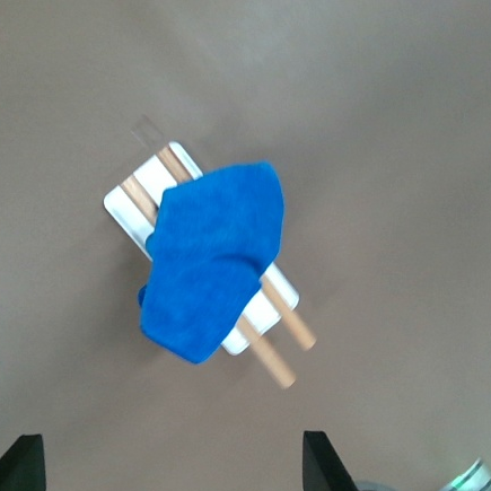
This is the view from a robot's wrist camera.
Before approaching the towel @ column 211, row 264, the arm must first move 1.6 cm right and 5.5 cm up.
The along-axis distance from the fingertips to the towel @ column 211, row 264 works out to 17.6 cm.
